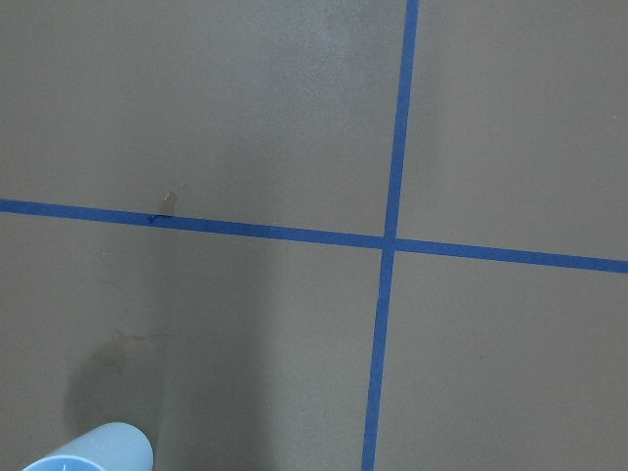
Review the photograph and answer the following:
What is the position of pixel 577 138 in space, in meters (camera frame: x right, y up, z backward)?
(0.218, 0.079, -0.373)

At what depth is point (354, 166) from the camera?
1.203ft

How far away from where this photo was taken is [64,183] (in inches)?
14.13

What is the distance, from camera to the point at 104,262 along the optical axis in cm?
35.9

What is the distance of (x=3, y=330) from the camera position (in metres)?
0.354

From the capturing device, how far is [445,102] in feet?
1.215

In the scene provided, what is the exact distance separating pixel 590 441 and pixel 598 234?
17.0 cm

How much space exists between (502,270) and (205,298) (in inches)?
9.50

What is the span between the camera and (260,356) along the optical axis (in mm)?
360

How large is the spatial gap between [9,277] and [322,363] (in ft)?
0.842

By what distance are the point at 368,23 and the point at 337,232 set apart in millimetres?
173

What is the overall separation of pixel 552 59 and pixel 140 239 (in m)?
0.368

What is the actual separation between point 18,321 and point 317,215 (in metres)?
0.250

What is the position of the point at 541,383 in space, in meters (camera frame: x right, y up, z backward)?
(0.185, -0.122, -0.368)

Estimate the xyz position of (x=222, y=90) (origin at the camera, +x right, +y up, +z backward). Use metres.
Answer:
(-0.074, 0.115, -0.365)

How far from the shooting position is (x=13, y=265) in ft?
1.168

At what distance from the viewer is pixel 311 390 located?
0.361 meters

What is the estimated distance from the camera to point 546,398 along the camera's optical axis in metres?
0.368
